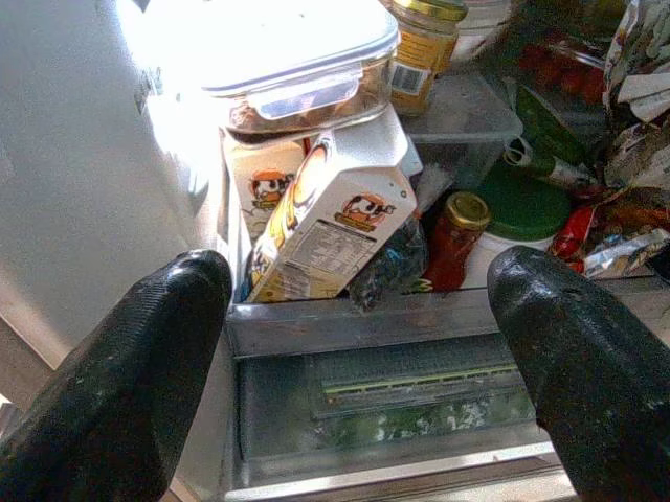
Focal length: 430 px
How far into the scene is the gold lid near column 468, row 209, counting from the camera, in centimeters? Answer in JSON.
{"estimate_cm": 34.9}
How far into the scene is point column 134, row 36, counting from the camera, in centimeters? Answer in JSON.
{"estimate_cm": 19.6}
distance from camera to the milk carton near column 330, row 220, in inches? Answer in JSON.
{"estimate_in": 12.3}
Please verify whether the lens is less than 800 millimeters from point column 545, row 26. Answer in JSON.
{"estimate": true}
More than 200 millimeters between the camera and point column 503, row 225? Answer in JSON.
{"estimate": true}
